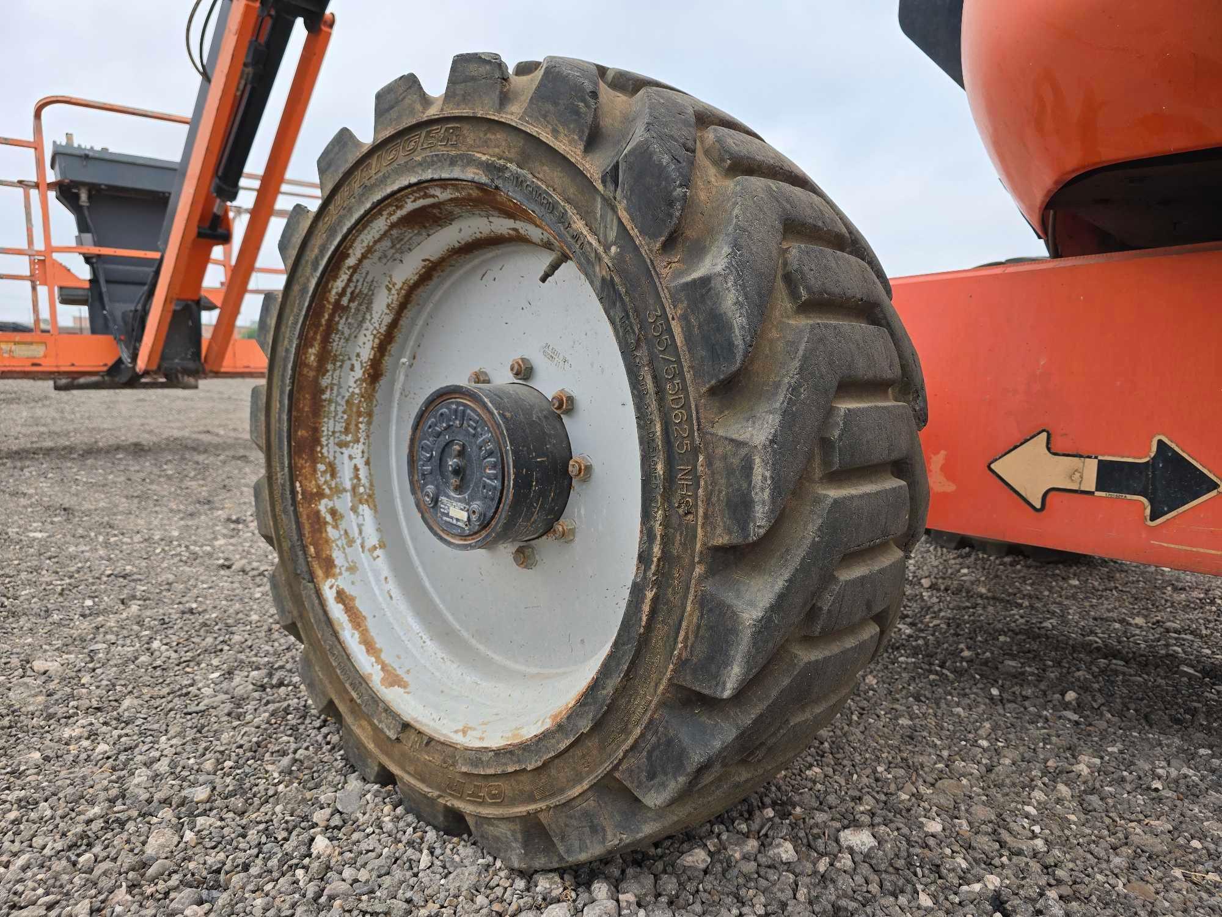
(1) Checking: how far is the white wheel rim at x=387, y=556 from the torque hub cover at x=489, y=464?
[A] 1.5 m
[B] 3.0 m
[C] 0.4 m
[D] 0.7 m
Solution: C
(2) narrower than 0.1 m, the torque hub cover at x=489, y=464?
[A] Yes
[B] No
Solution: B
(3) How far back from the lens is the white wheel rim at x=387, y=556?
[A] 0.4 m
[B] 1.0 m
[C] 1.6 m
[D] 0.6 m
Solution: C
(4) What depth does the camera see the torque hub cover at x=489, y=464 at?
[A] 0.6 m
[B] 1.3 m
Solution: B
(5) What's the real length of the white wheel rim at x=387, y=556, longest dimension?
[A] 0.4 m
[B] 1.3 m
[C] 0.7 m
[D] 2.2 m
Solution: C
